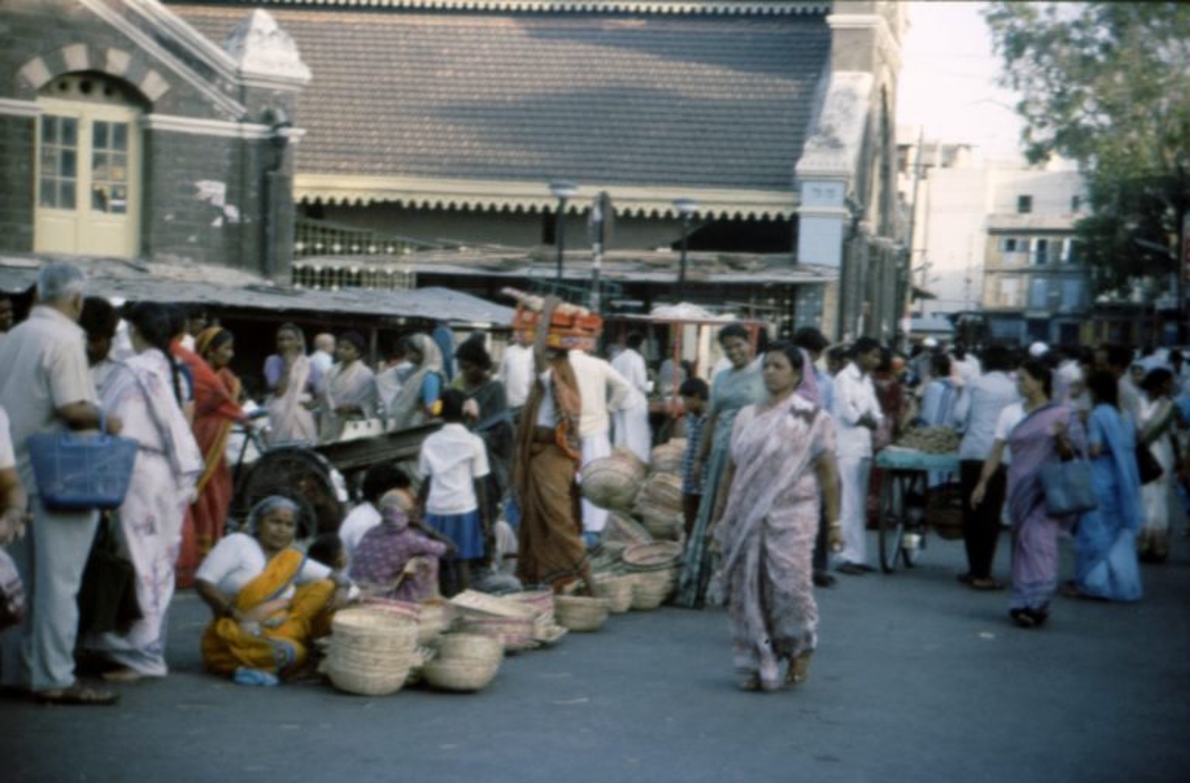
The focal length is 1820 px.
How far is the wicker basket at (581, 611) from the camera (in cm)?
1068.8
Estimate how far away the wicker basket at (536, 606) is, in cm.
1018.8
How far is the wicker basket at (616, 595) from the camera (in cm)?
1158.6
